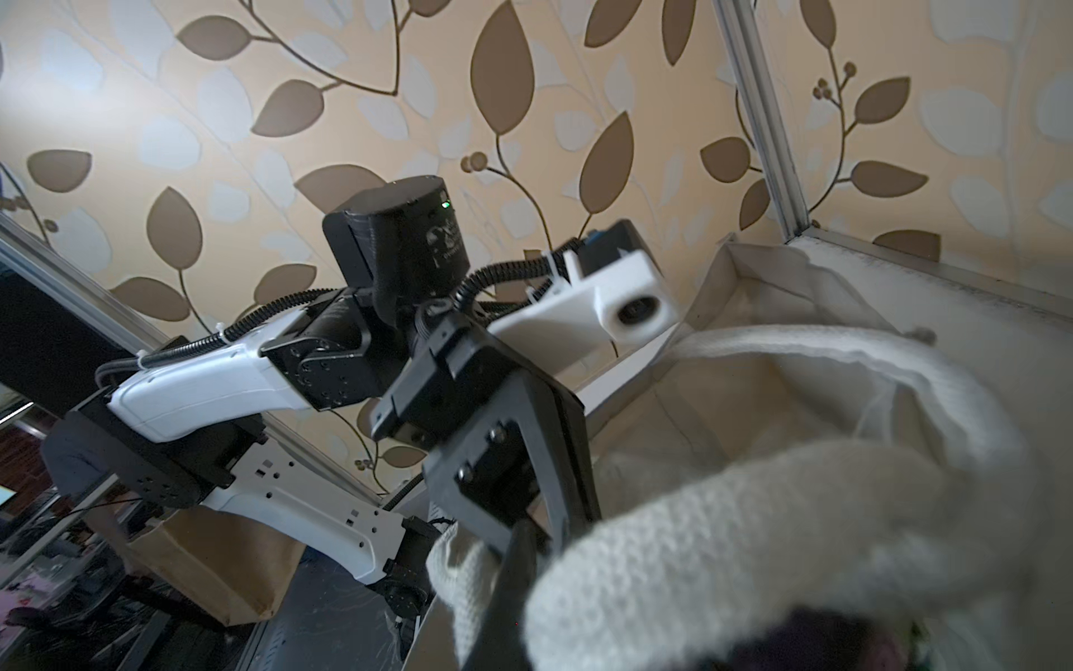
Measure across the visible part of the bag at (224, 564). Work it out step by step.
Real size ≈ 24.5 cm
Endpoints: (151, 528), (284, 594)
Size in pixels = sqrt((284 - 151)^2 + (594 - 528)^2) = 148 px
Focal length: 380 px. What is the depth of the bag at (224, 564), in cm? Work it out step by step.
Depth = focal length * real size / size in pixels = 380 * 24.5 / 148 = 62.9 cm
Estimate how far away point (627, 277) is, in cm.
16.2
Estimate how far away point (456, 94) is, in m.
0.557
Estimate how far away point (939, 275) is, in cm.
48.3
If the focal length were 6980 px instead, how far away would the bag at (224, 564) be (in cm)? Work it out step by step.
Depth = focal length * real size / size in pixels = 6980 * 24.5 / 148 = 1155.5 cm
